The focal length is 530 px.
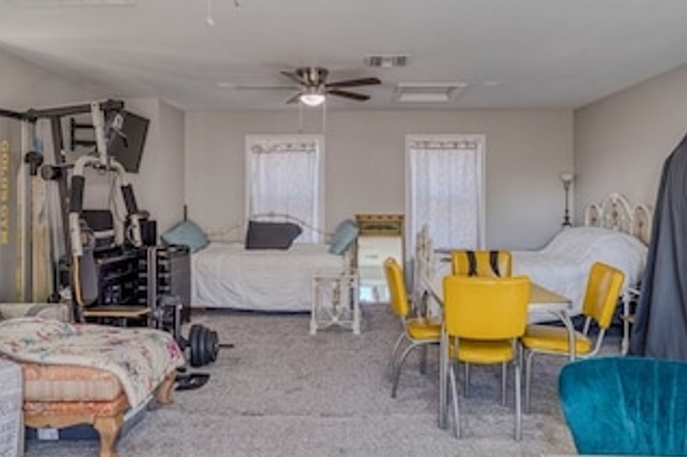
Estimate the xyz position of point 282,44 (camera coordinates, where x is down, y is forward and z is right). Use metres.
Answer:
(-1.36, 3.80, -0.44)

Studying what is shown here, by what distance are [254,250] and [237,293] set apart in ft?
2.48

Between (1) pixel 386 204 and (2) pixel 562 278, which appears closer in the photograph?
(2) pixel 562 278

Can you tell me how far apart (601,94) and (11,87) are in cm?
570

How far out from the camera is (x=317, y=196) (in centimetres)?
703

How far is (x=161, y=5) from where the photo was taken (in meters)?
3.08

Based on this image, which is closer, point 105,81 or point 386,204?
point 105,81

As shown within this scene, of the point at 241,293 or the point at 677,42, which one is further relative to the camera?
the point at 241,293

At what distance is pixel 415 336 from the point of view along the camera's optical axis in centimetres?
338

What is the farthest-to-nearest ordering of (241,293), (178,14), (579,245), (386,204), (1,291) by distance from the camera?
1. (386,204)
2. (241,293)
3. (579,245)
4. (1,291)
5. (178,14)

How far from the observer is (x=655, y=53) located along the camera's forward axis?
13.2 ft

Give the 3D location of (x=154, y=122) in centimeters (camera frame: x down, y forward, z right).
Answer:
(-126, 615, -220)

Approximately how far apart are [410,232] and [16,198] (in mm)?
4471

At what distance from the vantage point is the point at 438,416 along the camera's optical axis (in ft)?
10.4

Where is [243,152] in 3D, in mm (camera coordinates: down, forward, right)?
(-1044, 7074, -1333)

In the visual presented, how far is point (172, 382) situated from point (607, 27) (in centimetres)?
371

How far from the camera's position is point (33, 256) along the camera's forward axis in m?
4.40

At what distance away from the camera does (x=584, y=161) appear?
21.4ft

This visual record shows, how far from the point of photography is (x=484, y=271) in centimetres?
414

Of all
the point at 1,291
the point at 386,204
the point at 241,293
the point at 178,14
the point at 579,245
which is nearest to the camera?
the point at 178,14

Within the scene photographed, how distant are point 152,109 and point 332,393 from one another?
413 centimetres

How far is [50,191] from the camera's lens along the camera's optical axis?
450cm

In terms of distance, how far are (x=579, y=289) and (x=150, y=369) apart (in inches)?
141
